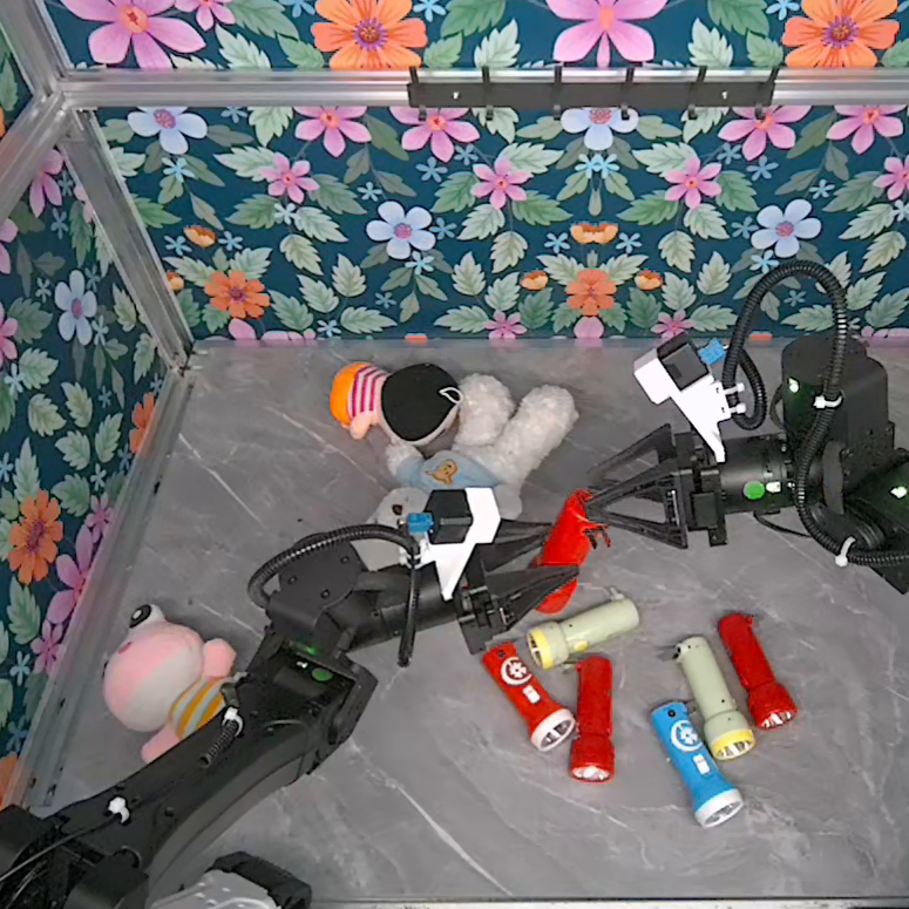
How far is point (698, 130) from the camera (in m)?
1.011
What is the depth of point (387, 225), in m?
1.109
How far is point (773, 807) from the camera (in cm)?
83.7
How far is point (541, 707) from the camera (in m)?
0.866
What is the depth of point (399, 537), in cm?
59.7
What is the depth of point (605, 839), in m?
0.820
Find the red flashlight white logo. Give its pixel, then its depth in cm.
(550, 727), 84.4 cm
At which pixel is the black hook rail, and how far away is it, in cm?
(482, 95), 93.5 cm
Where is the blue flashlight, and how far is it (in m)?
(717, 804), 0.795 m
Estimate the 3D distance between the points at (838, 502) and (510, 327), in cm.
73.0
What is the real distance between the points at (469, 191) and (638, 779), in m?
0.704
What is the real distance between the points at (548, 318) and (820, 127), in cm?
43.6
